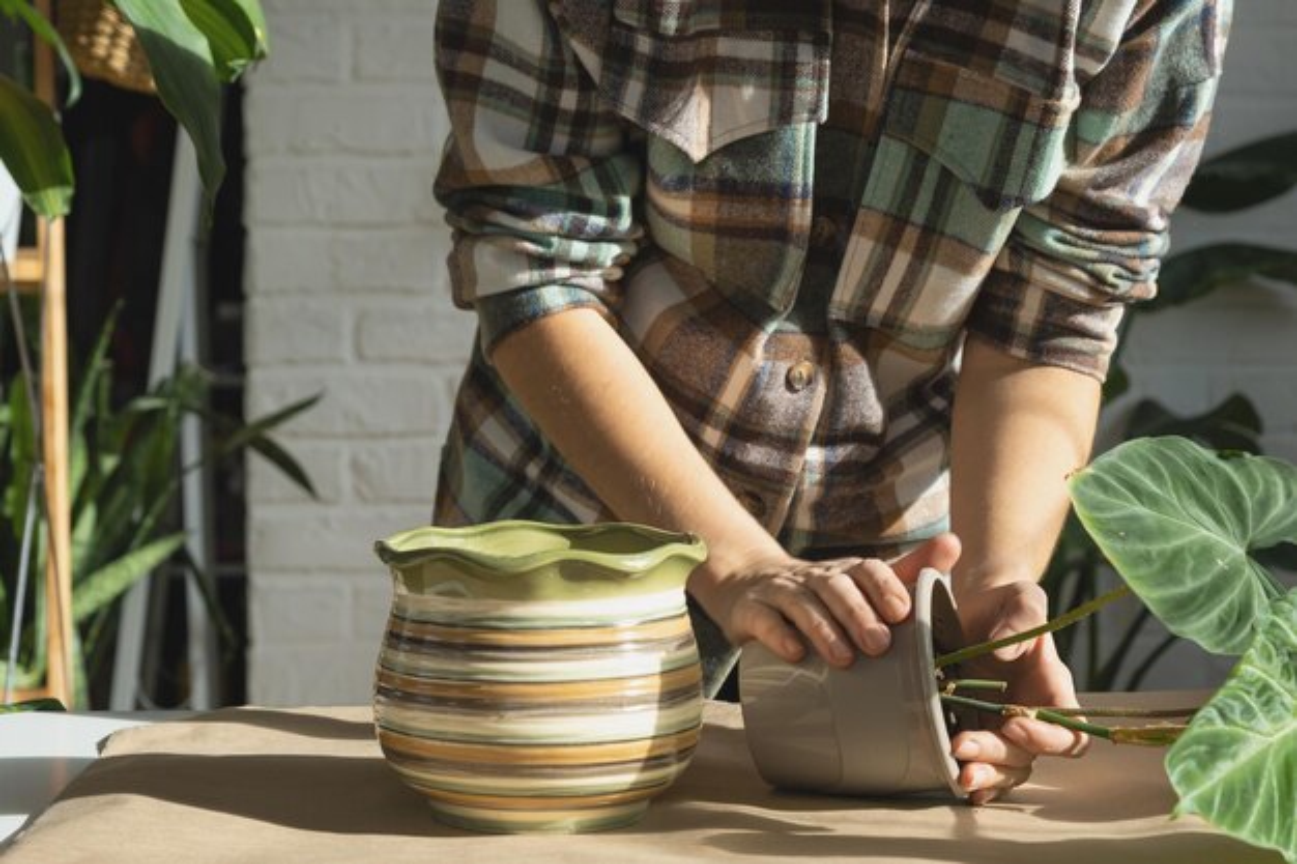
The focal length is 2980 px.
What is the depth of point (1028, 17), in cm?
211.0
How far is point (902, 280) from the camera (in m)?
2.223
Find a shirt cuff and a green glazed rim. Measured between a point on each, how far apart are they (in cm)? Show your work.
Shirt cuff: at (1045, 324), depth ≈ 222.8 cm
Green glazed rim: at (541, 554), depth ≈ 156.6 cm
Difference across the image ≈ 38.2 cm
Depth difference = 222.8 − 156.6 = 66.2 cm
Straight-line distance = √(difference across the image² + depth difference²) = √(38.2² + 66.2²) = 76.4 cm
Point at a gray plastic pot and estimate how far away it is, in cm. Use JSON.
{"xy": [858, 711], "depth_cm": 166.2}
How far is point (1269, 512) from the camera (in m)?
1.600
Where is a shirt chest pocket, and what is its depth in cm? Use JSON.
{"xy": [945, 195], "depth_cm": 220.7}
